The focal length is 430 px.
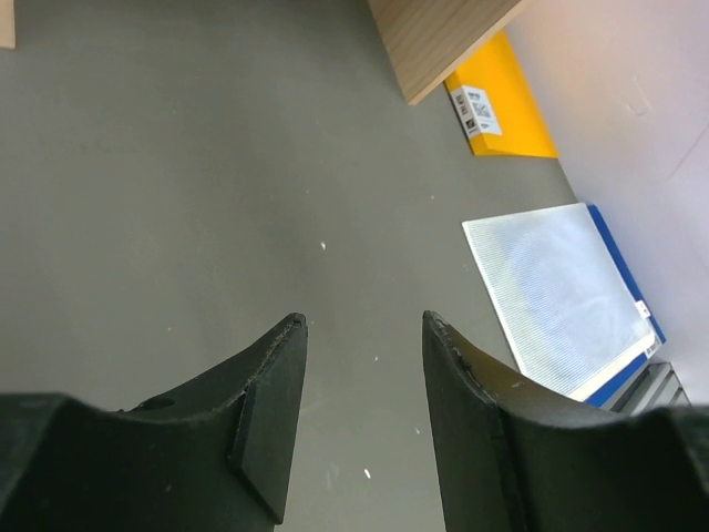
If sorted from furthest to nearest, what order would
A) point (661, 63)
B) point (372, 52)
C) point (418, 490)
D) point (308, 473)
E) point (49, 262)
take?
1. point (661, 63)
2. point (372, 52)
3. point (418, 490)
4. point (308, 473)
5. point (49, 262)

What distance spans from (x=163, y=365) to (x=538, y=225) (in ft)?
1.676

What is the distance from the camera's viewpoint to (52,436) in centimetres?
3.5

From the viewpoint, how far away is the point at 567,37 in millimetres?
693

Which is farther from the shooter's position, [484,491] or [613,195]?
[613,195]

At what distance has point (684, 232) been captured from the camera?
649 millimetres

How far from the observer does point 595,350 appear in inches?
22.09

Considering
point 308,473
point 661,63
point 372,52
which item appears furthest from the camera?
point 661,63

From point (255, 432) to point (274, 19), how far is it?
454mm

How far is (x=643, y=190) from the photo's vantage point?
0.674 meters

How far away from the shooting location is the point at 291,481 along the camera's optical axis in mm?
297

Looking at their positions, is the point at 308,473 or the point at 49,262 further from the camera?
the point at 308,473

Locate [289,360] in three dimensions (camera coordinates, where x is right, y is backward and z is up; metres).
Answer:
(-0.019, -0.118, -0.026)

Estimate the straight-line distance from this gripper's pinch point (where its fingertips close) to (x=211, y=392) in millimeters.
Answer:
75

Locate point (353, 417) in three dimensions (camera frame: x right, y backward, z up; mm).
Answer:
(-5, -341, -119)

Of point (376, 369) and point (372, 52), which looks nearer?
point (376, 369)

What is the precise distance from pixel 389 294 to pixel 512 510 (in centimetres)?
33.9

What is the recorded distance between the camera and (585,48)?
0.679 metres

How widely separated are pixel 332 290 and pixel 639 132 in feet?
1.908

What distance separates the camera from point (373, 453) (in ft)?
1.115

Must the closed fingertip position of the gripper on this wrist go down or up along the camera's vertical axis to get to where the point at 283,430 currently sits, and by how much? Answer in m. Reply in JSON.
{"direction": "down", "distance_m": 0.023}

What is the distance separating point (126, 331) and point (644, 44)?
75.7 centimetres

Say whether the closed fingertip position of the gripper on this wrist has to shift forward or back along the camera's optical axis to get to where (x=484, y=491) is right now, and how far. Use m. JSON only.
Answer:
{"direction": "back", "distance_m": 0.077}

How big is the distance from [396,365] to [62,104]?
1.043 feet

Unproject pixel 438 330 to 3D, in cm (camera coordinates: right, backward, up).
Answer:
(2.2, -12.3, -1.8)

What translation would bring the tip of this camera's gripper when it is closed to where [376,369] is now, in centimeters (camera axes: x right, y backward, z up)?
(1.3, -21.8, -6.8)

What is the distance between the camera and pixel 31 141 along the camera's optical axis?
10.69 inches
